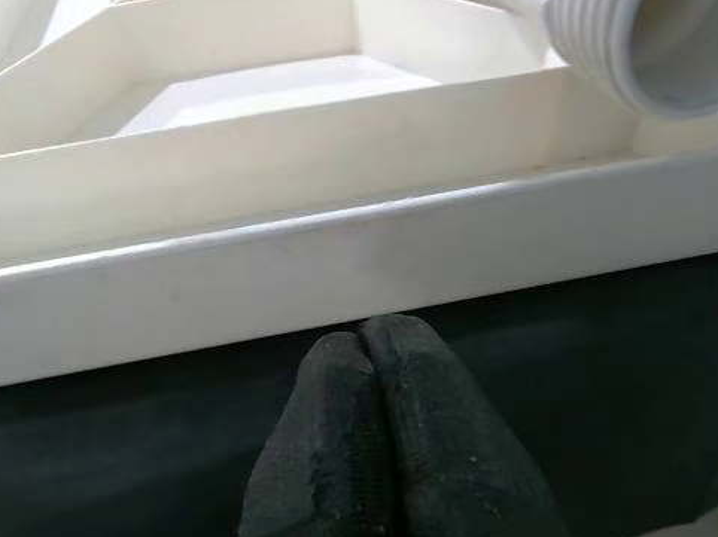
how far apart the surface at <623, 70> and the surface at <459, 200>
In centimetres, please. Number only.
7.2
I'd like the distance from the camera to the surface at <145, 118>. In centimetres, please. Number only.
25.7
The surface at <151, 30> vs the surface at <231, 198>: how much deeper into the scene is the first? In centimetres, please. Number only.
9.2
